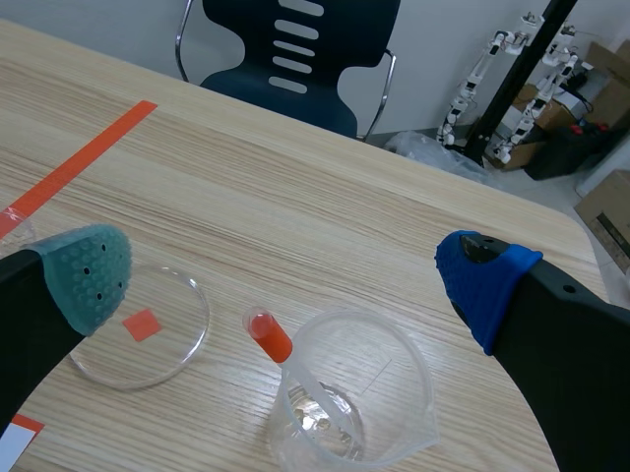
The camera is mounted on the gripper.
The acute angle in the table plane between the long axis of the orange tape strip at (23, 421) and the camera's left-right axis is 19°.
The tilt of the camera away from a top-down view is 41°.
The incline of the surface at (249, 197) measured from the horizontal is 0°.
